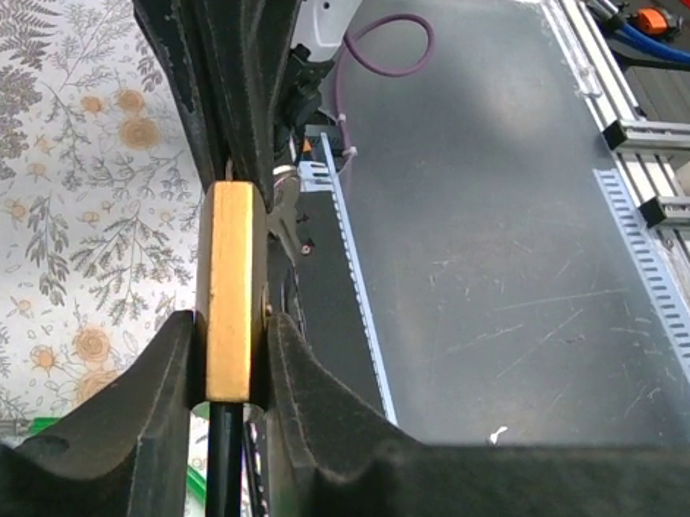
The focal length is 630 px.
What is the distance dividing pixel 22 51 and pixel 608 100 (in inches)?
28.70

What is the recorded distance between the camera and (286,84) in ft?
1.674

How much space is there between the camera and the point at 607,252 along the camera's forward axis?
0.752 metres

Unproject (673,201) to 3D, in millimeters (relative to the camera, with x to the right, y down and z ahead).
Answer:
(372, -67, 792)

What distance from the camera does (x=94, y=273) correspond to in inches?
20.25

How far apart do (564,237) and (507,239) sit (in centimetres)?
7.5

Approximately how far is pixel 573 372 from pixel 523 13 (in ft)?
1.703

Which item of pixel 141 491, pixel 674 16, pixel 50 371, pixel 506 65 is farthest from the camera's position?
pixel 674 16

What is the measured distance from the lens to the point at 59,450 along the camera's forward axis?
6.6cm

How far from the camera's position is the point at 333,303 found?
23.08 inches

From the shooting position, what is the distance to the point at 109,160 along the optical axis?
22.36 inches

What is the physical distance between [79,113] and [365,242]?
1.008 ft

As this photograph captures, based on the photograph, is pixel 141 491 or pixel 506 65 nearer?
pixel 141 491

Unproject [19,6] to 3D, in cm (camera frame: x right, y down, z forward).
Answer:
(-34.0, -26.6, 60.9)

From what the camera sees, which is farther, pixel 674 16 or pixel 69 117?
pixel 674 16

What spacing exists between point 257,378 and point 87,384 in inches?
15.85

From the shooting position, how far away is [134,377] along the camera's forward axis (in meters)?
0.098

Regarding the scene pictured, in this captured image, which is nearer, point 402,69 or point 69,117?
point 69,117

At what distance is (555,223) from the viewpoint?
744 mm

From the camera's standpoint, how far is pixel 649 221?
0.796 metres

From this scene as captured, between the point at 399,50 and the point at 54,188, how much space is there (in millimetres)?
455

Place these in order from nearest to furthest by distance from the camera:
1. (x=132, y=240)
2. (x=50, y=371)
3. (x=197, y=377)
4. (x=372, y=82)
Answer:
(x=197, y=377)
(x=50, y=371)
(x=132, y=240)
(x=372, y=82)

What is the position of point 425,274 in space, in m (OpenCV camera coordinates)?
(0.076, 0.016, 0.643)
